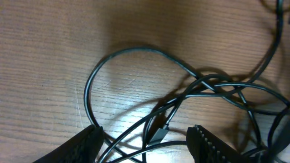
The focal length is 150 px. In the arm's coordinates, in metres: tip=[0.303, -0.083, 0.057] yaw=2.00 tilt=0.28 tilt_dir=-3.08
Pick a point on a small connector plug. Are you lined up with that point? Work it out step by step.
Small connector plug: pixel (156, 134)
Going straight down, the gripper lands at: (138, 100)
Offset right in the image: about 0.018 m
Offset up in the image: about -0.037 m
Image right, in the arm's axes = (cos(yaw), sin(yaw)) = (cos(2.00), sin(2.00)) = (-0.416, 0.909)
Image up, in the arm's axes = (-sin(yaw), cos(yaw)) = (-0.909, -0.416)
Move = offset right * image right + offset up * image up = 0.018 * (-0.416, 0.909) + (-0.037) * (-0.909, -0.416) = (0.026, 0.032) m
New position = tip + move = (0.303, -0.083) + (0.026, 0.032) = (0.329, -0.051) m
Distance to move = sqrt(0.026^2 + 0.032^2) = 0.041 m
Lined up (within 0.02 m)? 0.041 >= 0.02, so no
